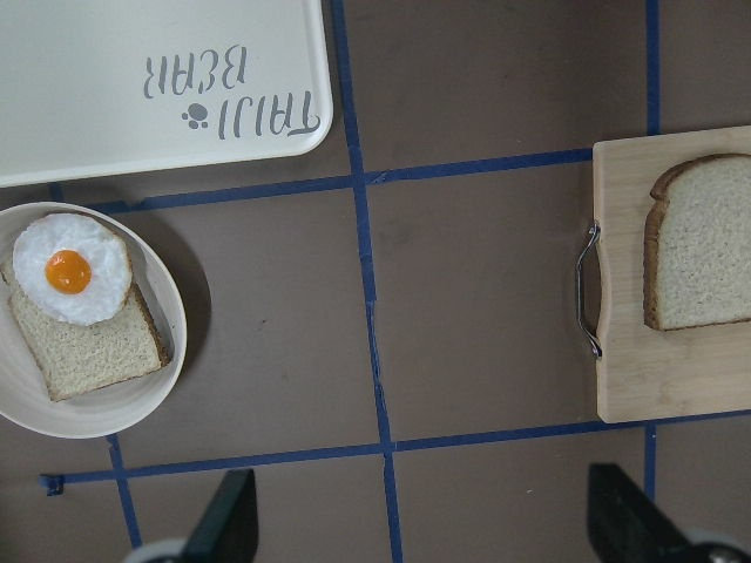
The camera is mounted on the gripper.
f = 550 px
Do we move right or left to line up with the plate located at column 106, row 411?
The plate located at column 106, row 411? left.
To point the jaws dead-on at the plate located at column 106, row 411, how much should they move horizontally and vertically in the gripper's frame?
It's 9.8 inches left and 3.5 inches down.
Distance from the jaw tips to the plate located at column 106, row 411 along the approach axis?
12.0 inches along the approach axis.
